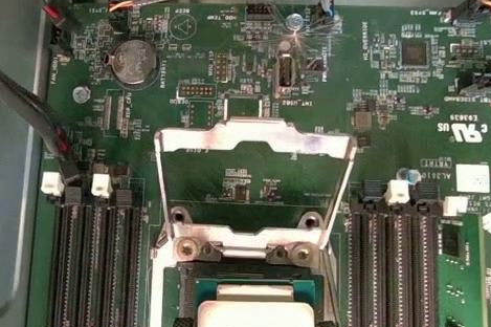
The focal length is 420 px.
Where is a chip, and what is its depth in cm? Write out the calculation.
Pixel: (414, 48)
Endpoints: (414, 40), (414, 66)
Span in pixels = 66 - 40 = 26 px
Real span ≈ 1.2 cm
Distance from the camera = focal length * real span / span in pixels = 420 * 1.2 / 26 = 19.4 cm
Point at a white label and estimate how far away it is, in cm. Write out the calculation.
Pixel: (471, 176)
Endpoints: (456, 178), (489, 178)
Span in pixels = 489 - 456 = 33 px
Real span ≈ 1.3 cm
Distance from the camera = focal length * real span / span in pixels = 420 * 1.3 / 33 = 16.5 cm
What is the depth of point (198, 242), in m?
0.169
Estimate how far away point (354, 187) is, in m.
0.173
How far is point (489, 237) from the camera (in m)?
0.168
